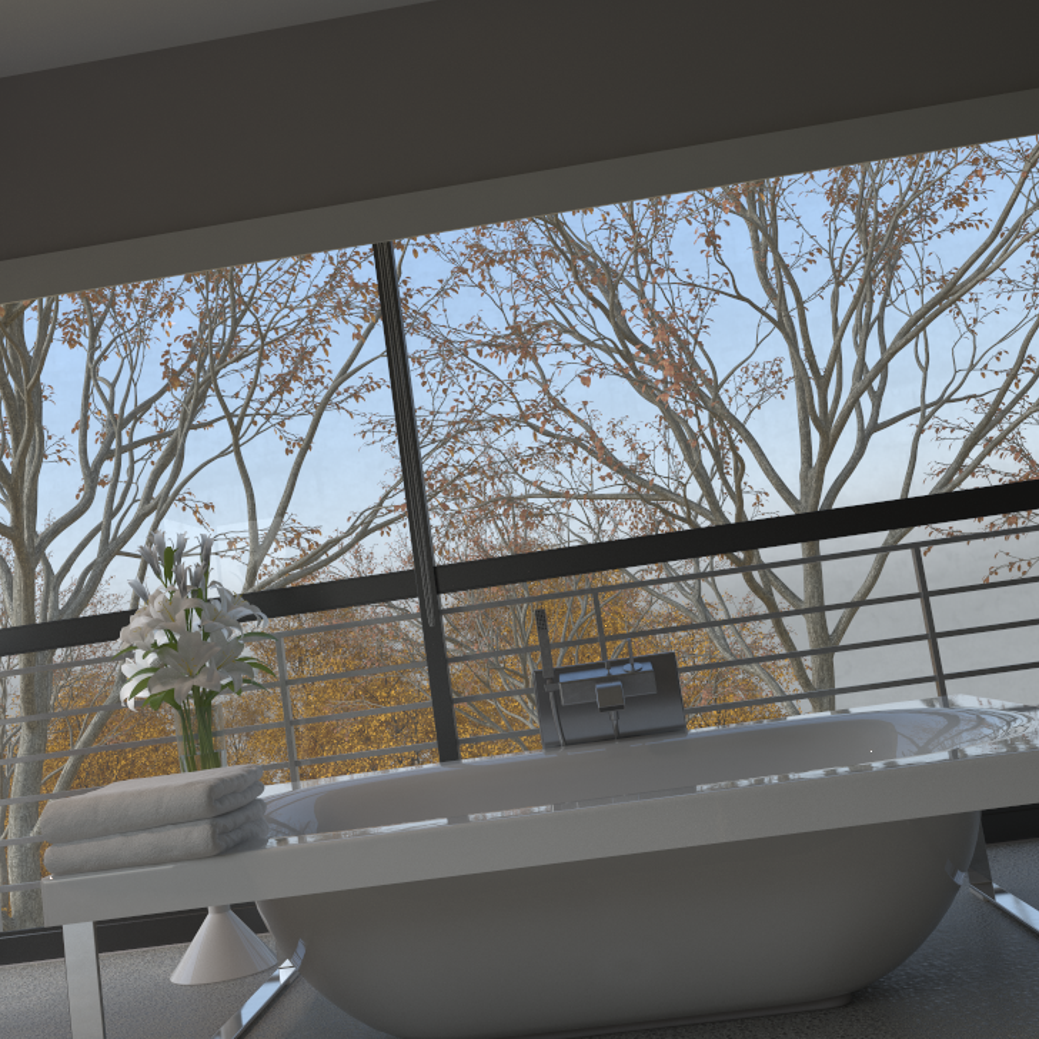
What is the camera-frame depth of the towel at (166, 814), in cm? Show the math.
Opposite edges: (41, 835), (265, 805)
True size across the view: about 41.5 cm
Size in pixels = sqrt((265 - 41)^2 + (835 - 805)^2) = 226 px
Focal length: about 1270 px
Distance = focal length * true size / size in pixels = 1270 * 41.5 / 226 = 233.2 cm
